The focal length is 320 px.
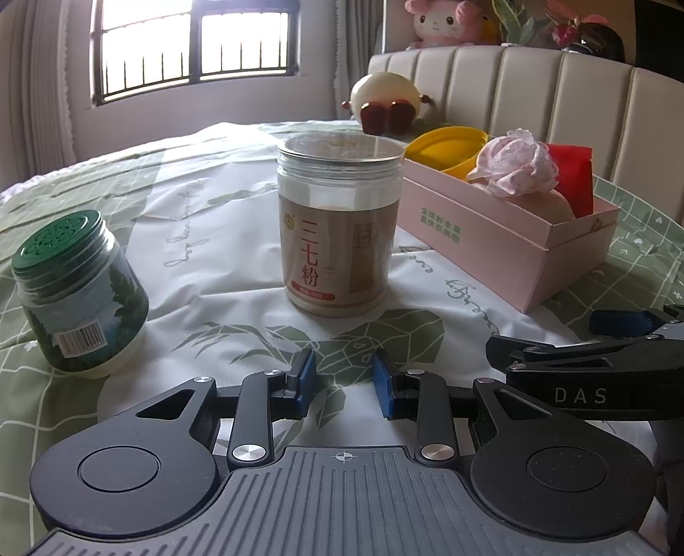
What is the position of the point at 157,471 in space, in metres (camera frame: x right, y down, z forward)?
(-0.038, 0.038, 0.048)

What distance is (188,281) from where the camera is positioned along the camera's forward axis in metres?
0.226

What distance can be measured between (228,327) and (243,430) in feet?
0.415

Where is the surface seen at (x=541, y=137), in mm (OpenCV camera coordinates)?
(473, -348, 602)

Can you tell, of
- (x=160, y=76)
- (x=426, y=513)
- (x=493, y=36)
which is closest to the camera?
(x=426, y=513)

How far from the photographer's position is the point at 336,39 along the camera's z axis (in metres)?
1.704

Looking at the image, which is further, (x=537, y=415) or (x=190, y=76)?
(x=190, y=76)

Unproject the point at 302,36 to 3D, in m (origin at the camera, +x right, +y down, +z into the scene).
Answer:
(-0.282, -1.650, 1.672)

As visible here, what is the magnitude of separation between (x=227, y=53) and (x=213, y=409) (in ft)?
7.457

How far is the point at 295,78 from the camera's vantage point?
181.9 cm

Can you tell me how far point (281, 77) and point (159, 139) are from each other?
2.933 feet

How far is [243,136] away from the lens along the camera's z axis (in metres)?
0.828

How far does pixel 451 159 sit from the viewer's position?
12.34 inches

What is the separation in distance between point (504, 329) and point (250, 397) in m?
0.163

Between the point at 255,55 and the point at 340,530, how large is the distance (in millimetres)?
2331

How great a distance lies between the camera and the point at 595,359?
0.091 m

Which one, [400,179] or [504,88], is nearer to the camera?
[400,179]

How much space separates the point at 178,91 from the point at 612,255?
2.205 m

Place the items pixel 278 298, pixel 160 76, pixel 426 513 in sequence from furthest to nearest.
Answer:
pixel 160 76 → pixel 278 298 → pixel 426 513

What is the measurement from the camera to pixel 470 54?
71.9 cm

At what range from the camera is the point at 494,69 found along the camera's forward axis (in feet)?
2.171

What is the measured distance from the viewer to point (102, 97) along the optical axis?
134.4 cm
